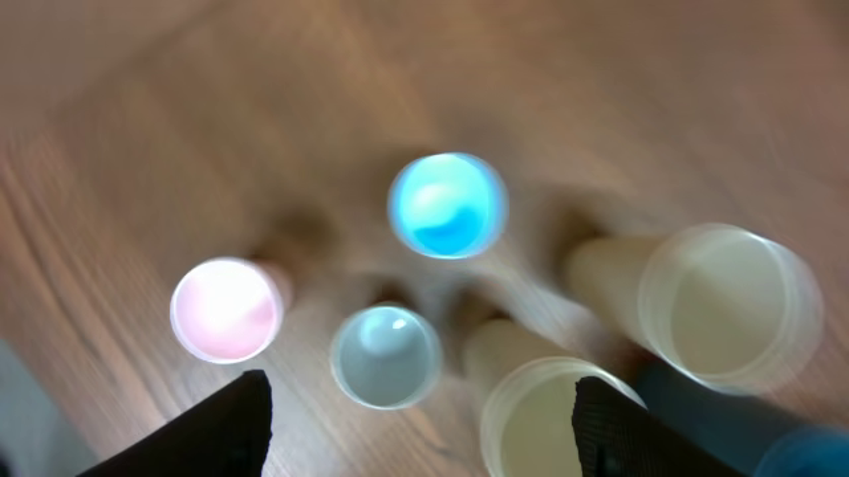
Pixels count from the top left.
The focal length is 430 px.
How far laterally do the gripper fingers have to travel to be aligned with the blue bowl at column 446, row 192? I need it in cm. No need to be exact.
2 right
